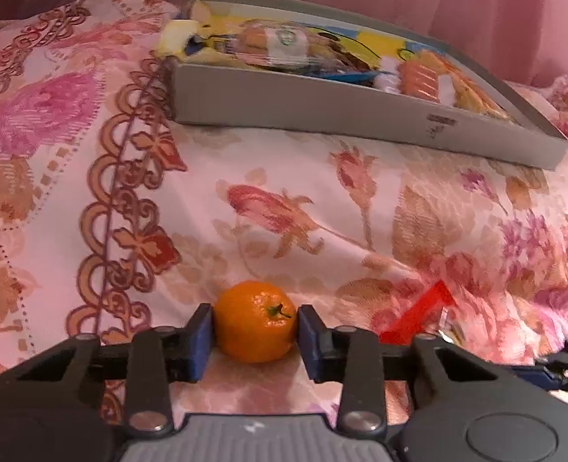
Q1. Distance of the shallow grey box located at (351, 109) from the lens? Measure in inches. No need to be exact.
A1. 8in.

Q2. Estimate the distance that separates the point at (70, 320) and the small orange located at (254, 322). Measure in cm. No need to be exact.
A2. 8cm.

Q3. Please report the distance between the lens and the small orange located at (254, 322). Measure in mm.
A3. 131mm.

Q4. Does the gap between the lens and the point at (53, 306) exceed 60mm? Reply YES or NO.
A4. YES.

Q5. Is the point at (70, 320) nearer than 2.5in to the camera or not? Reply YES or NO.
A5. NO.

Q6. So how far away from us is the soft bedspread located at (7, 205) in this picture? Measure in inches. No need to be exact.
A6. 6in.

